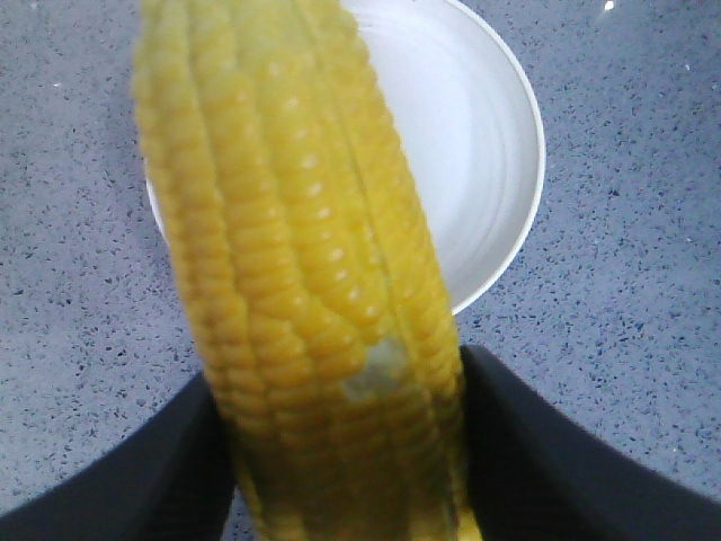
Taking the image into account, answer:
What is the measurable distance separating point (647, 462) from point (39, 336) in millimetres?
303

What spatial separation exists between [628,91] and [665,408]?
16.6cm

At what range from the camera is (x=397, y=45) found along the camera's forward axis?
30.4 cm

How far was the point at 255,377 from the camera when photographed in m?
0.09

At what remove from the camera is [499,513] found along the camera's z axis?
64 millimetres

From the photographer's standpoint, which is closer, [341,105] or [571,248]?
[341,105]

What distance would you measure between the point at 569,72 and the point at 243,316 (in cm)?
28.2

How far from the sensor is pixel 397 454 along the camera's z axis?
90mm

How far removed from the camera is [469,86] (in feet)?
0.97

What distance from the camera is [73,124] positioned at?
30.8 cm

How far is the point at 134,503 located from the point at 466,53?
10.89 inches

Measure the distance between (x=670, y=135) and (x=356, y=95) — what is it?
0.894 ft

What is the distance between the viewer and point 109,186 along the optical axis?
300mm

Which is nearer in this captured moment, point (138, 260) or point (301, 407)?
point (301, 407)

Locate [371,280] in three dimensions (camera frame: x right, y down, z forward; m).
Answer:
(0.004, 0.005, 0.086)

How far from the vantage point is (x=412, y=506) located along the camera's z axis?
0.09 metres

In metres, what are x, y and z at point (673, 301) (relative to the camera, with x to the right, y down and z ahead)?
(0.162, 0.027, 0.279)

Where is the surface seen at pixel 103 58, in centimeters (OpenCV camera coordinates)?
(-13.8, -10.7, 31.6)

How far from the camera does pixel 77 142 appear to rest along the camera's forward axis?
1.002 feet

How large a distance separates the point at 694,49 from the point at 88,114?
33.6cm

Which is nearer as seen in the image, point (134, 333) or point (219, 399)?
point (219, 399)
